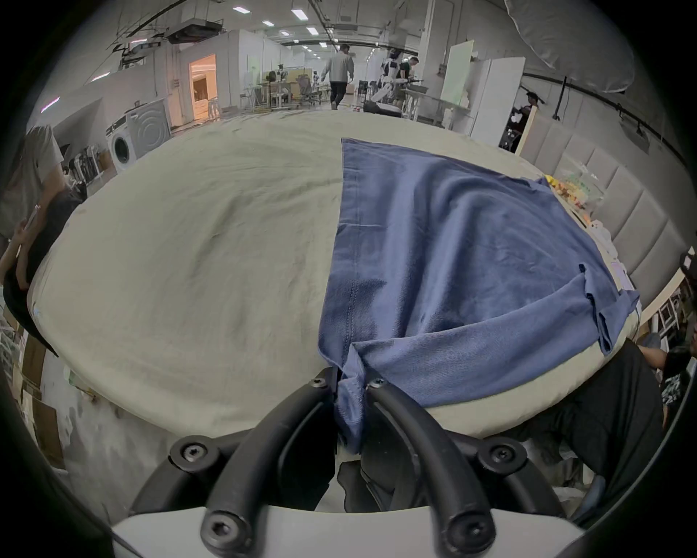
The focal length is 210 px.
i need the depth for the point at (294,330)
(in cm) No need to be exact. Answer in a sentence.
From where the picture was taken, the point at (294,330) is about 12 cm away.
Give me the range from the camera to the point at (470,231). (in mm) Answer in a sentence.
Measured from the camera, the point at (470,231) is 186 mm away.
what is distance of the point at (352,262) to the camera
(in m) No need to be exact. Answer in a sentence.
The camera is separated from the point at (352,262) by 0.15 m.
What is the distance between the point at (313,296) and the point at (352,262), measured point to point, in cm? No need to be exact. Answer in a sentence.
The direct distance between the point at (313,296) and the point at (352,262) works out to 4 cm.
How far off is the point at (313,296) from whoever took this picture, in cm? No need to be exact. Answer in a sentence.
Relative to the camera, the point at (313,296) sits at a depth of 13 cm.
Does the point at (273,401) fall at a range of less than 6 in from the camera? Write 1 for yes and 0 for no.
1
